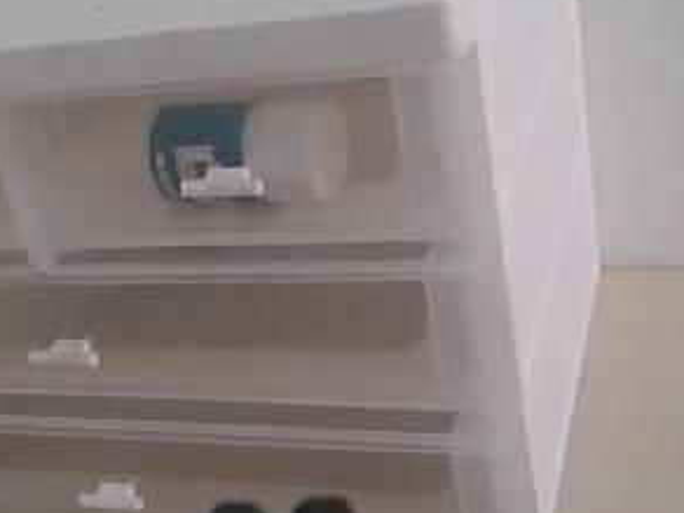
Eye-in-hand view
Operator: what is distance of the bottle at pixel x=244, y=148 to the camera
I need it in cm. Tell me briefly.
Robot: Seen from the camera, the bottle at pixel x=244, y=148 lies at a depth of 39.8cm.
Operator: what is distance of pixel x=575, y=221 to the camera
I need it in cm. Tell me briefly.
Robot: Seen from the camera, pixel x=575, y=221 lies at a depth of 56.2cm.
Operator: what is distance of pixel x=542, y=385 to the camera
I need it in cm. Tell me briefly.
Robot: Seen from the camera, pixel x=542, y=385 lies at a depth of 45.6cm.
